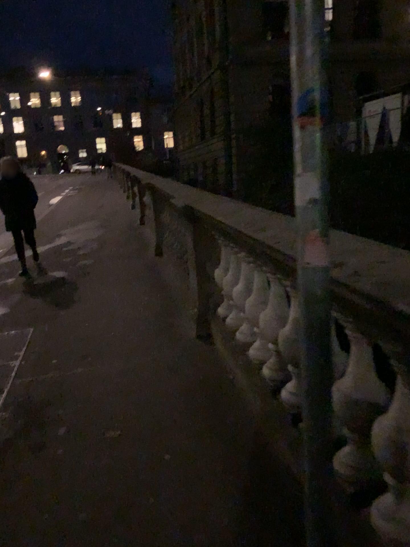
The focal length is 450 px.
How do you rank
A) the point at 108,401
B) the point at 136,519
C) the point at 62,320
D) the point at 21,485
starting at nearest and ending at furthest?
1. the point at 136,519
2. the point at 21,485
3. the point at 108,401
4. the point at 62,320

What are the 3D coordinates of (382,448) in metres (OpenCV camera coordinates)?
(0.51, 0.52, 1.30)

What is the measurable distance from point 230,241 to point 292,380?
0.99 meters

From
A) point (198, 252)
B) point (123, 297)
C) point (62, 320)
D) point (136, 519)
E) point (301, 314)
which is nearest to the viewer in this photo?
point (301, 314)

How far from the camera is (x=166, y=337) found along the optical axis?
3.63m

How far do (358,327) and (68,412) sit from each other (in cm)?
191

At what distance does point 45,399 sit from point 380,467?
213 cm

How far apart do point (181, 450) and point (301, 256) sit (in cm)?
153

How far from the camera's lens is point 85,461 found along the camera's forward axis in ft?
7.26

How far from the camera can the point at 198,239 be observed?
11.5 feet

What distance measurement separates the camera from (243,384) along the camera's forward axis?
2.65m

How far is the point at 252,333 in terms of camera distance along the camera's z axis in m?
2.64

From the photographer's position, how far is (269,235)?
1.88 metres

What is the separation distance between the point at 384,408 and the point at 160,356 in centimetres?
209

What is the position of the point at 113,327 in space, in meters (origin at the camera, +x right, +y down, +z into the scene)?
(-0.79, 0.52, 3.95)

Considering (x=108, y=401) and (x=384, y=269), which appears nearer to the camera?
(x=384, y=269)

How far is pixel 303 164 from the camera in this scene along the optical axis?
38.1 inches

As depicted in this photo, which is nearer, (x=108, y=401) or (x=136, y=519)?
(x=136, y=519)

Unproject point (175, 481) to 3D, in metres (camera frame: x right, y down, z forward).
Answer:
(-0.13, 0.95, 2.02)

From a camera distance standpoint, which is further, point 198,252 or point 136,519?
point 198,252

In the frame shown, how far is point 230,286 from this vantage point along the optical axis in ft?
9.61

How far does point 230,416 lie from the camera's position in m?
2.47

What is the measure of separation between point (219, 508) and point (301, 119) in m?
1.57
